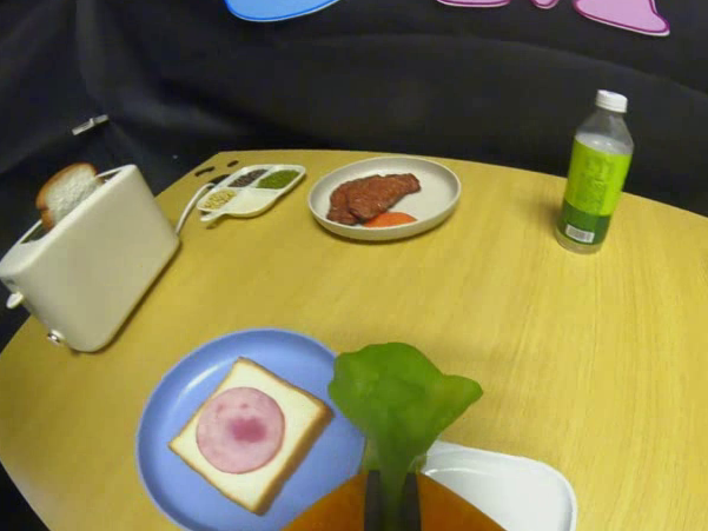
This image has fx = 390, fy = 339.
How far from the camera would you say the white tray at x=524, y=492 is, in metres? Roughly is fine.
Roughly 0.21 metres
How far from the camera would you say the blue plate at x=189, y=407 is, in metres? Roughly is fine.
Roughly 0.31 metres
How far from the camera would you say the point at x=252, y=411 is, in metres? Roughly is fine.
Roughly 0.28 metres
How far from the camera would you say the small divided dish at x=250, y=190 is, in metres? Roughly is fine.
Roughly 0.61 metres
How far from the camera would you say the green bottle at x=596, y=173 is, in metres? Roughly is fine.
Roughly 0.33 metres
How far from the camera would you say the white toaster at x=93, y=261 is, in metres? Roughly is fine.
Roughly 0.38 metres
